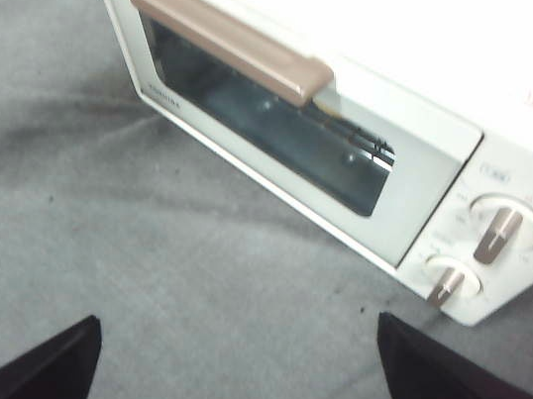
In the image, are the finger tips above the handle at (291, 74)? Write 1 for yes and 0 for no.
0.

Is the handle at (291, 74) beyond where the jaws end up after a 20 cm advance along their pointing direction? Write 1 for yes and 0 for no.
0

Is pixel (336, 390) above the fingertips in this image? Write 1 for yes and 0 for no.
0.

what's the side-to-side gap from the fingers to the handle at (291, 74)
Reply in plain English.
The TCP must translate sideways to align with the handle at (291, 74), by 2.7 cm to the right.

